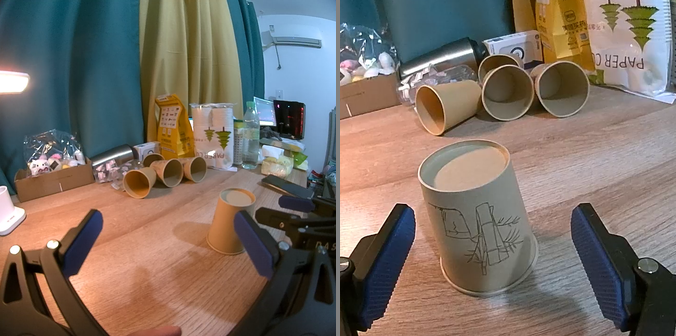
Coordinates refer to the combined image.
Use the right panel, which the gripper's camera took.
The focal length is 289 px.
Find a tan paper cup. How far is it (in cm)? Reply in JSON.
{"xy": [479, 222], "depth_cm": 14.6}
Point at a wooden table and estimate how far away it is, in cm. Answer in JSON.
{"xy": [614, 162], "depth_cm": 26.7}
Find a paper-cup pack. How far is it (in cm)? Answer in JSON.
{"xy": [628, 30], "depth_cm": 35.9}
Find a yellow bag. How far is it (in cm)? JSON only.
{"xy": [548, 2], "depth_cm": 46.1}
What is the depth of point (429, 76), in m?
0.487
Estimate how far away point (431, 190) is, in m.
0.145
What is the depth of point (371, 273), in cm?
7.1
